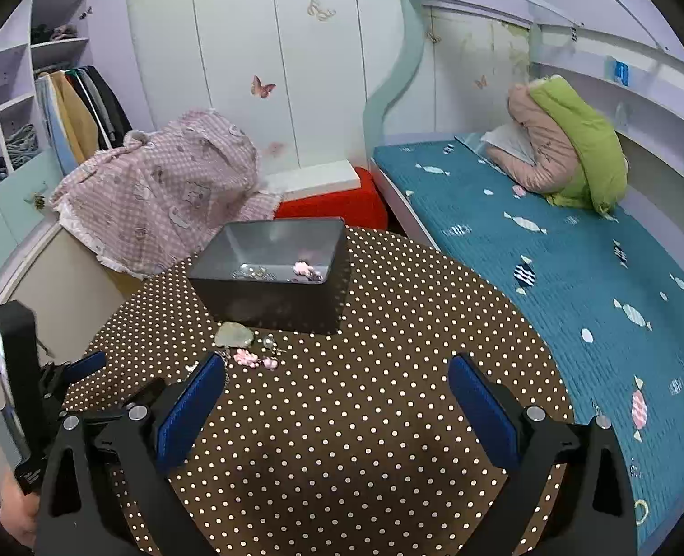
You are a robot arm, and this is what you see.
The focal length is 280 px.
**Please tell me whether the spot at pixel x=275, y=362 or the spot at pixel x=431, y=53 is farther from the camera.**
the spot at pixel x=431, y=53

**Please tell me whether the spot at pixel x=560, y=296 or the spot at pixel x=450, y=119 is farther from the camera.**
the spot at pixel x=450, y=119

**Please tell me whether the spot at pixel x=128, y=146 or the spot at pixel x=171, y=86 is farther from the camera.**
the spot at pixel x=171, y=86

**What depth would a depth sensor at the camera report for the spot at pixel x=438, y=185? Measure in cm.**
roughly 104.0cm

